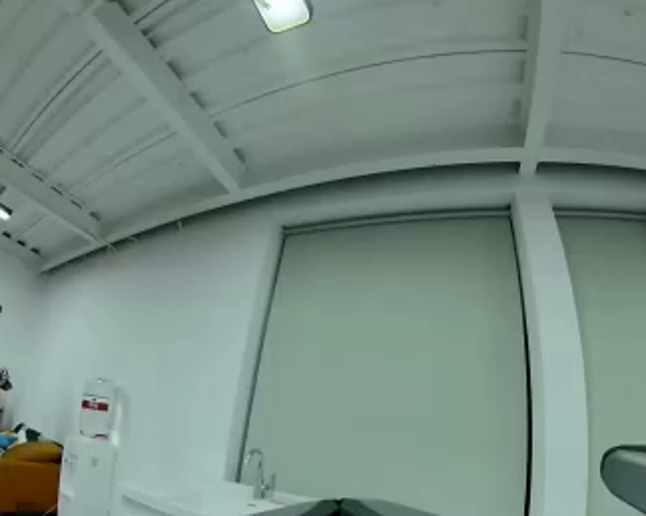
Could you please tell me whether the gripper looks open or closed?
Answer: I can't tell for sure, because only small parts of what may be the gripper show at the photo's edges.
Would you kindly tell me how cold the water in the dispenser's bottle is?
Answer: I'm sorry, but the water's temperature can't be determined from a photo.
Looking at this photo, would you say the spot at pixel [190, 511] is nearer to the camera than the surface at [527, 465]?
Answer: yes
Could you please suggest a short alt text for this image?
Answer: White room with beamed ceiling and large covered windows
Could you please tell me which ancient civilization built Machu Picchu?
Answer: The Inca civilization
